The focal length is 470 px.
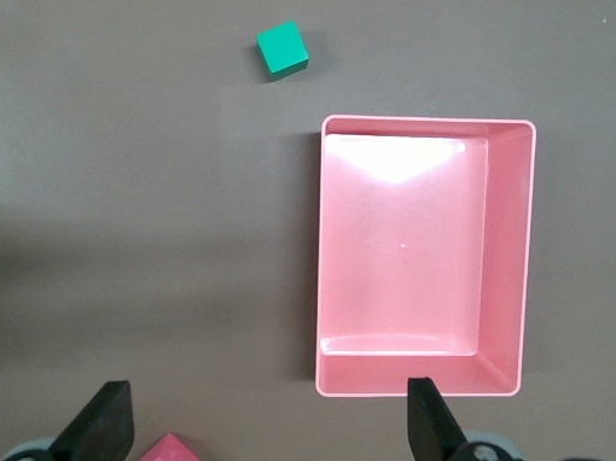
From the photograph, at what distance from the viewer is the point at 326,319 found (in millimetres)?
642

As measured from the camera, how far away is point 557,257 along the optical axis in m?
0.644

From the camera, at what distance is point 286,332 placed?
0.641 meters

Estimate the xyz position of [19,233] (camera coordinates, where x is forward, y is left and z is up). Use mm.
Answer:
(610, 382, -4)

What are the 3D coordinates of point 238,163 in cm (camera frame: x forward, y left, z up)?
(61.1, 9.1, 8.8)

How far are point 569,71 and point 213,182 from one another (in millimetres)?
495

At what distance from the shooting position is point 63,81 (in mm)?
589

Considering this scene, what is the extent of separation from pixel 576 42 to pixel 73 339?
2.566ft

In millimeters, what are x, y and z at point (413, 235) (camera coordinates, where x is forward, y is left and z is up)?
(632, -142, -7)

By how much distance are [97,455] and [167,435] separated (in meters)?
0.588

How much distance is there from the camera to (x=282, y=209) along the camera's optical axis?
0.621 metres

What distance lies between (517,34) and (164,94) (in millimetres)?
468

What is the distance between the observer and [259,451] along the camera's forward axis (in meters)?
0.660

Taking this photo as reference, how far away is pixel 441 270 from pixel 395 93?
0.246m

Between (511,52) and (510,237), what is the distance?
245 mm

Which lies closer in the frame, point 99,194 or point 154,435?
point 99,194

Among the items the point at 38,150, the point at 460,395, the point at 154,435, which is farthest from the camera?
the point at 154,435

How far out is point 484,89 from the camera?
24.11 inches

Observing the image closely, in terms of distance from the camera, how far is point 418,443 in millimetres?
139

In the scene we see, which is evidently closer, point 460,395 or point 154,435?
point 460,395

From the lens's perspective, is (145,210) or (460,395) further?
(145,210)

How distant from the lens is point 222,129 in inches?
23.82

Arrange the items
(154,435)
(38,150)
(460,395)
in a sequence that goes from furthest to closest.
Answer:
1. (154,435)
2. (38,150)
3. (460,395)
